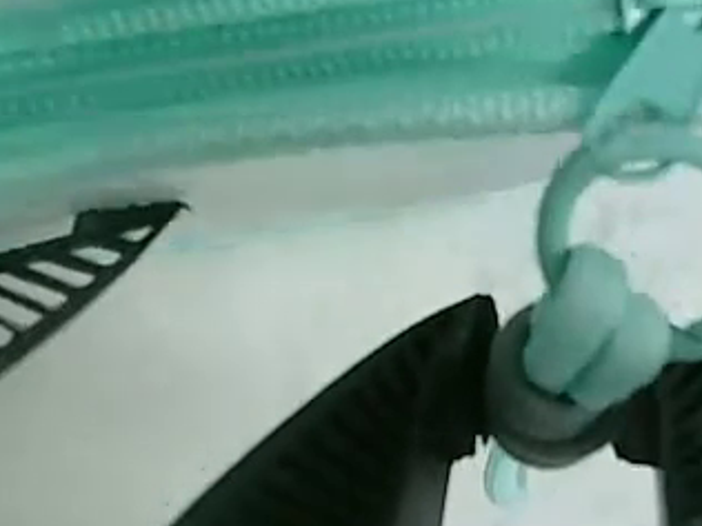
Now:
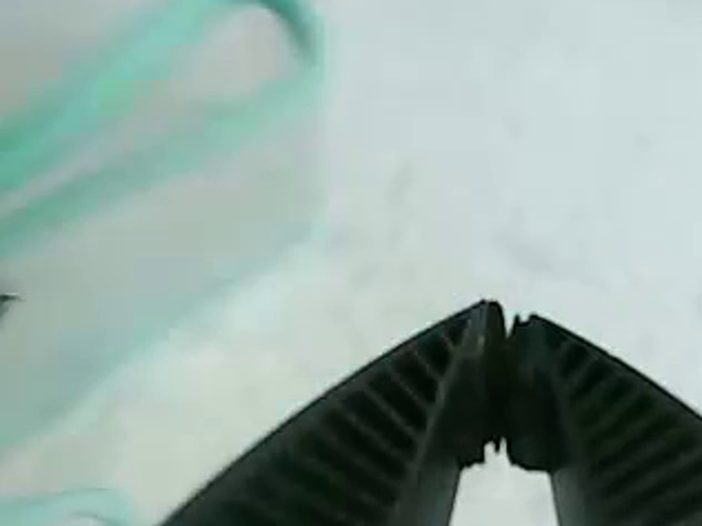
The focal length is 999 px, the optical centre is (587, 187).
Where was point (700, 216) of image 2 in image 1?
out of view
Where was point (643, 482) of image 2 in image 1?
on the gripper
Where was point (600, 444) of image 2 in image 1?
on the gripper
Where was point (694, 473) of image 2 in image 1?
on the gripper
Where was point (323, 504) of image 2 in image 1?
on the gripper
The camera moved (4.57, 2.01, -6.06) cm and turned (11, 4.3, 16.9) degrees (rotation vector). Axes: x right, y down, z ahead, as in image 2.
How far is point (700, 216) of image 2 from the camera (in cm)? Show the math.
Same point in image 1: out of view, so can't triangulate
Depth ≈ 39.5 cm
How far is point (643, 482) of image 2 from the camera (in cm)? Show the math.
Same point in image 1: it moves with the camera, so can't triangulate
Depth ≈ 9.8 cm
